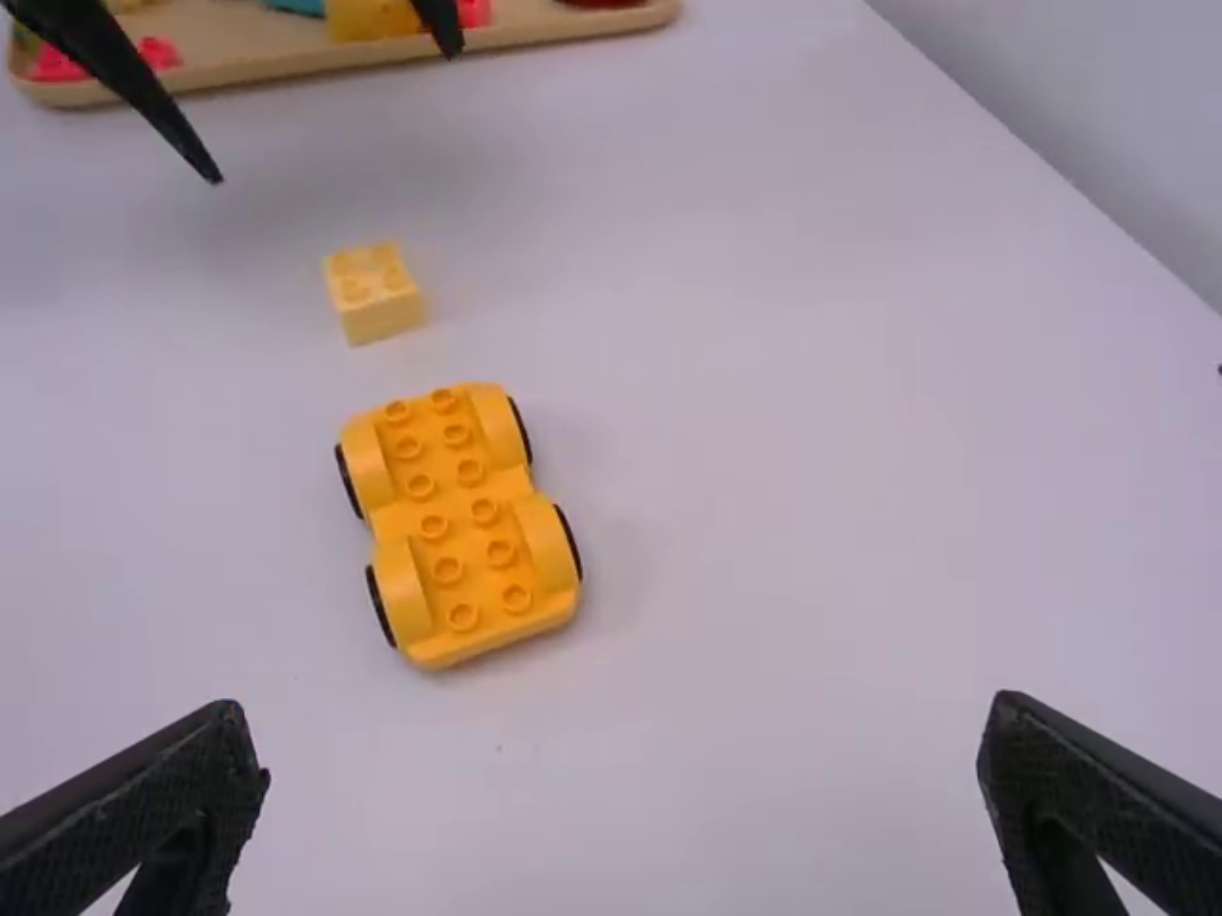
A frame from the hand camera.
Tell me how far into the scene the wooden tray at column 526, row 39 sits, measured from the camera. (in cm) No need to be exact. Looks like 43 centimetres.
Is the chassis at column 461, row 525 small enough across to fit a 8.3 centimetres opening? Yes
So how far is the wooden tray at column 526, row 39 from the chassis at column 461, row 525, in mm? approx 335 millimetres
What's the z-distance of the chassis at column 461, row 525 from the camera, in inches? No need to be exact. 9 inches, roughly.
